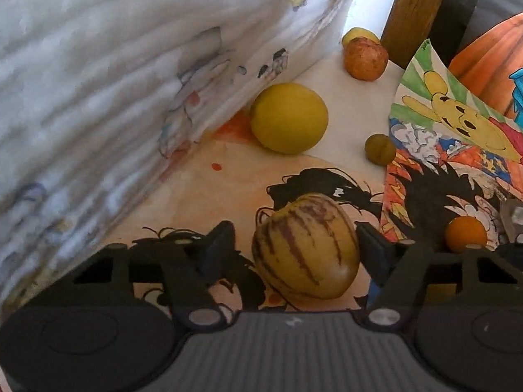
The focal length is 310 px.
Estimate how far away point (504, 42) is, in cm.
57.6
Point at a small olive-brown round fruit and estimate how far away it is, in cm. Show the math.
Pixel: (380, 149)
Endpoints: (368, 138), (391, 161)
Size in the image = sqrt((391 - 368)**2 + (161 - 138)**2) = 33 px
Real size ~ 2.9 cm
Distance = focal length * real size / size in the image = 310 * 2.9 / 33 = 27.2 cm
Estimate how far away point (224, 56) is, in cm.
12.7
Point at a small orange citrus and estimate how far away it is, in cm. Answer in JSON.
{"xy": [467, 234], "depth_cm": 18.6}
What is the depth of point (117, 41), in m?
0.07
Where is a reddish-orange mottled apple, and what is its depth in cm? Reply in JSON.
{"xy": [365, 59], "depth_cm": 39.5}
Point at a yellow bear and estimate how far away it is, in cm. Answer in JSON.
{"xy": [457, 111], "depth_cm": 44.0}
